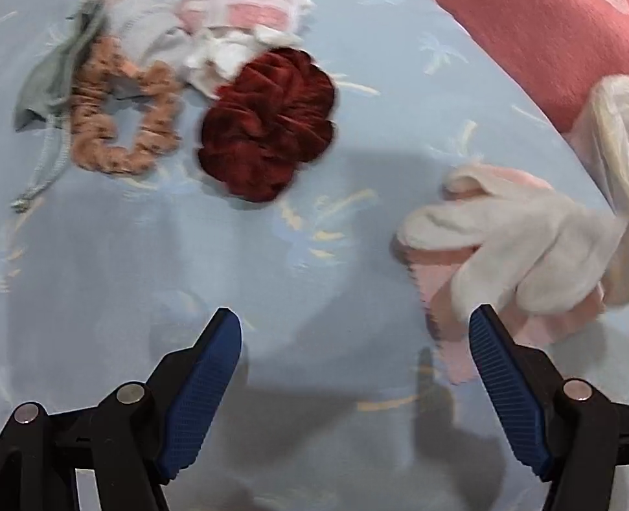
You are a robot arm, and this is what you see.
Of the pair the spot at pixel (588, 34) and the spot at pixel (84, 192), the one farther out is the spot at pixel (588, 34).
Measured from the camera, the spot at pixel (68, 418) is 3.0 in away.
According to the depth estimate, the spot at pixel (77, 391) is 5.4 in from the camera.
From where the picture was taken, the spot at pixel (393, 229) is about 7.2 in away.
